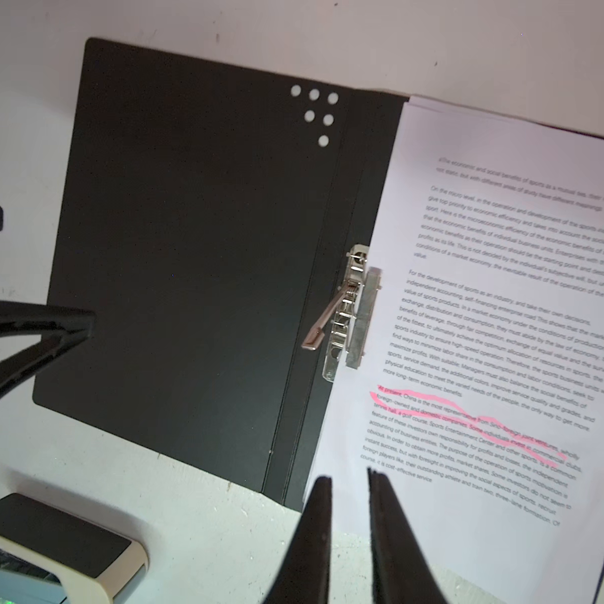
What is the fingertip distance to the sheet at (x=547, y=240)? Tell me briefly.
The fingertips are 8.6 inches from the sheet.

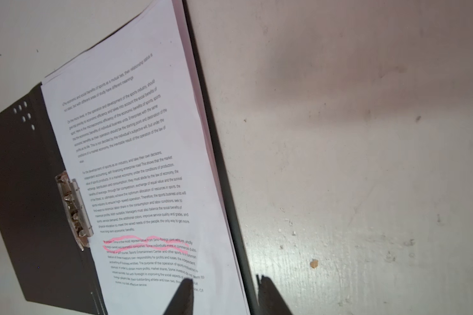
What is the fingertip distance to the metal clip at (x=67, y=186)? Tell me briefly.
The fingertips are 11.2 inches from the metal clip.

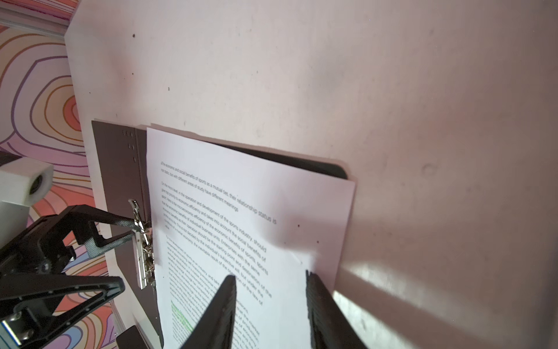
What is the fingertip distance to the metal clip? Tell me briefly.
The fingertips are 7.9 inches from the metal clip.

